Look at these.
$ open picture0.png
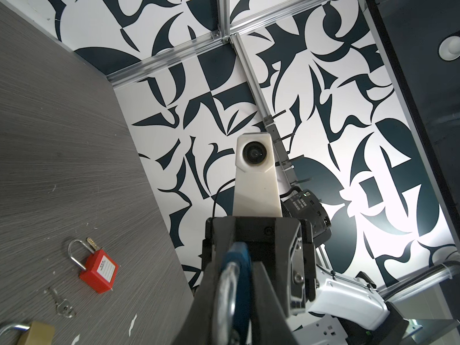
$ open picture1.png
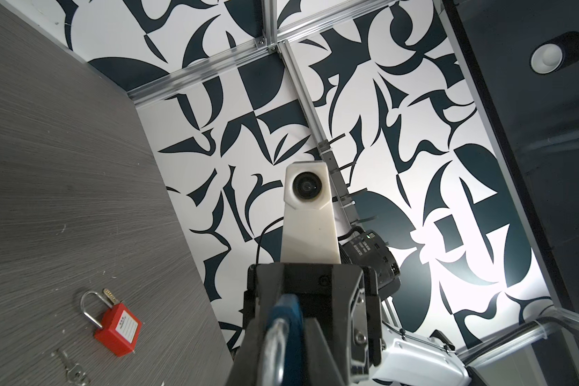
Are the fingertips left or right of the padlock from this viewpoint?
right

